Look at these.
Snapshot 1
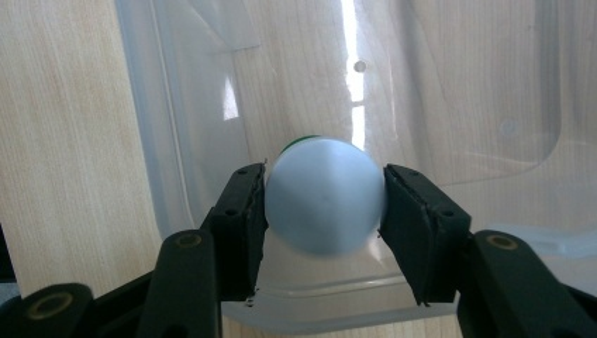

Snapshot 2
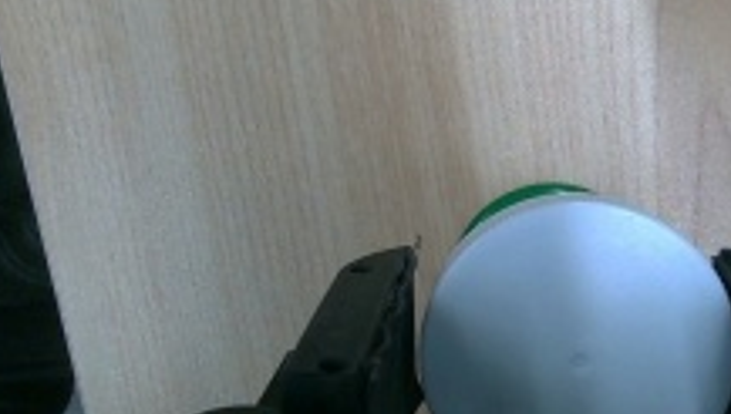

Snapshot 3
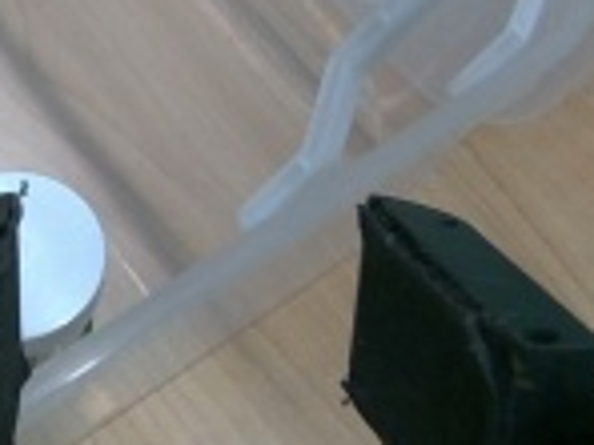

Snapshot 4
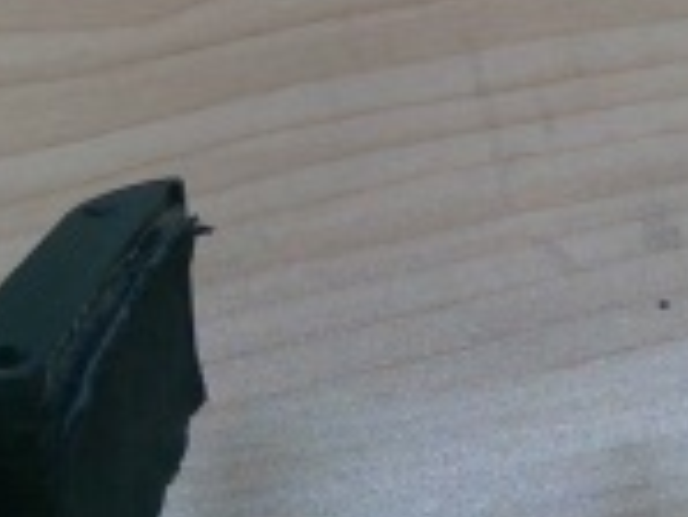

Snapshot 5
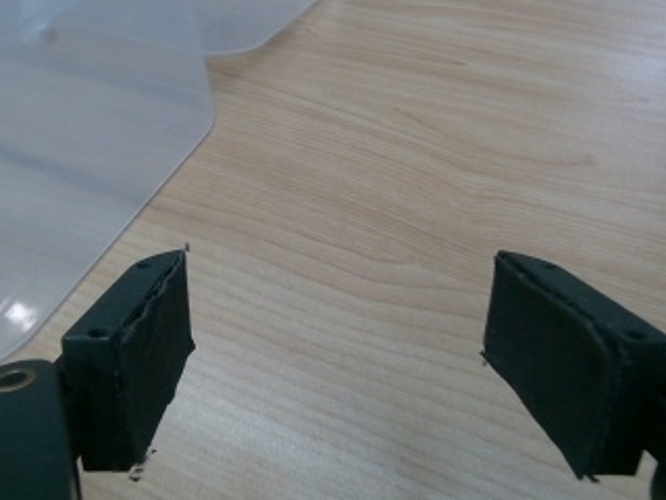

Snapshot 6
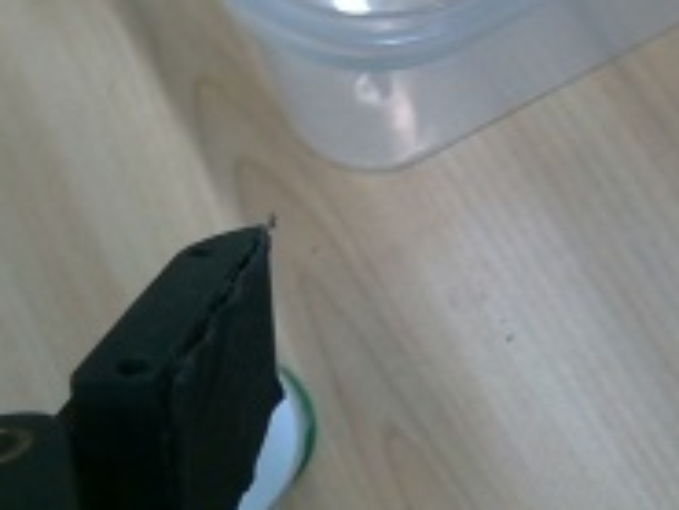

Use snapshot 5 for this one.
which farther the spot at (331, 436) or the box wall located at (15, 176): box wall located at (15, 176)
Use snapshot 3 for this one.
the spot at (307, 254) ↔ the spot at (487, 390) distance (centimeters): 18.6
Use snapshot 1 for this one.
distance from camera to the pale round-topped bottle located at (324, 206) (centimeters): 9.0
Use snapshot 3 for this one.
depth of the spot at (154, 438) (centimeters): 22.9
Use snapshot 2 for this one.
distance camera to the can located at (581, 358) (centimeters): 8.2
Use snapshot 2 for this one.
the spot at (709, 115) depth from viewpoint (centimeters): 13.1
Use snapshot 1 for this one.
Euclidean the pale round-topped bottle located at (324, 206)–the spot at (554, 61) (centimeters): 16.9
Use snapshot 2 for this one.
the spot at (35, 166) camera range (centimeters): 15.5
